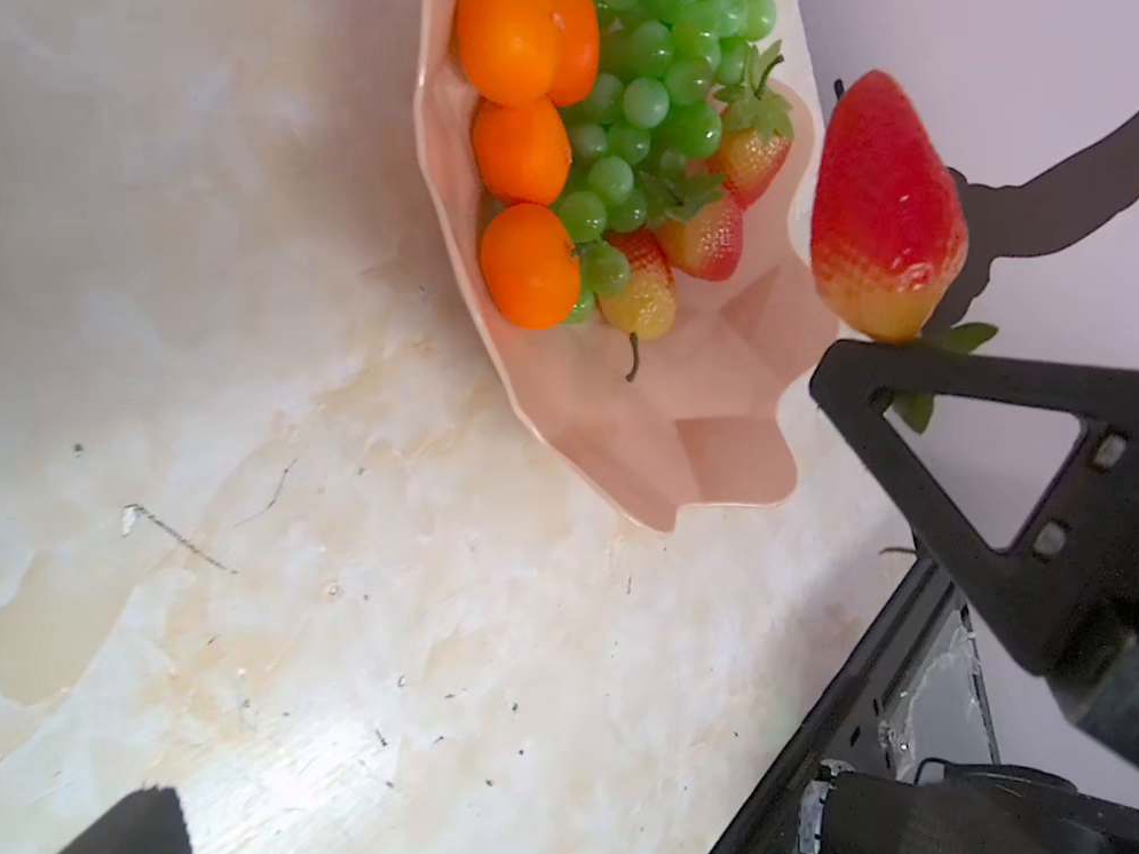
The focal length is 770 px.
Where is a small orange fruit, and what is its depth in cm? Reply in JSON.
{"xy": [501, 22], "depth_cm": 24.3}
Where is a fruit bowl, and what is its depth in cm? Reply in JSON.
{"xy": [678, 442], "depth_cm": 32.5}
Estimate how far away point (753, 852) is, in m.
0.38
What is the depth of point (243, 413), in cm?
22.6
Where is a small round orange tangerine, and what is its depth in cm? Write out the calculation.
Position in the image: (524, 156)
Endpoints: (476, 156), (570, 149)
Size in pixels = √((570 − 476)² + (156 − 149)²) = 94 px
Real size ≈ 3.4 cm
Distance = focal length × real size / size in pixels = 770 × 3.4 / 94 = 27.9 cm
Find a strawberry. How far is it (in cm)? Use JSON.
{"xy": [891, 242], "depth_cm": 17.7}
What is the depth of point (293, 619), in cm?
23.1
